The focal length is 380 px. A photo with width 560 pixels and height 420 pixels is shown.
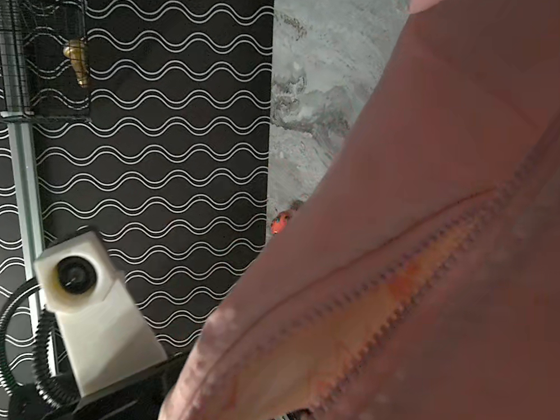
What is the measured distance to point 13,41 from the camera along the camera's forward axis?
476 millimetres

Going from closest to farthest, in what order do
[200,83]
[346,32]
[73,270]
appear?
[73,270], [346,32], [200,83]

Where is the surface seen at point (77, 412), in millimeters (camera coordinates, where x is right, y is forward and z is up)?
(-94, 154, -89)

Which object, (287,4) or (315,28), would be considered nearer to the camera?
(315,28)

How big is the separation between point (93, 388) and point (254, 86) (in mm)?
580

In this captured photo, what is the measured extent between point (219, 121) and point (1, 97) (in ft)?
1.13

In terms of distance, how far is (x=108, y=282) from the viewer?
172 mm

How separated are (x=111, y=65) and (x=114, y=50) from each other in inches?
0.89

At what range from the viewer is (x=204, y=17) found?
0.62 metres

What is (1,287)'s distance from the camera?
0.52 metres

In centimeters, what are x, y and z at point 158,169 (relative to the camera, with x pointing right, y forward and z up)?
(-20.9, 61.7, 6.5)

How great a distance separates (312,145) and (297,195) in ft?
0.23

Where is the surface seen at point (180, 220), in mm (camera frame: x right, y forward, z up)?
(-179, 648, -18)

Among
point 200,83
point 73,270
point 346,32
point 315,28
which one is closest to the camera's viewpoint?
point 73,270

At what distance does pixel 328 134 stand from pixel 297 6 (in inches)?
7.13

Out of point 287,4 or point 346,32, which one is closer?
point 346,32

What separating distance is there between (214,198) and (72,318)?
51.0 cm

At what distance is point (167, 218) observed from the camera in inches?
25.06

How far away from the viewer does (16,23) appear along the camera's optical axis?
479mm

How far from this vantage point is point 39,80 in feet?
1.69

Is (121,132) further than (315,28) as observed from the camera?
Yes

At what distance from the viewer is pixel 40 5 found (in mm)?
504

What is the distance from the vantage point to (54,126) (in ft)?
1.75
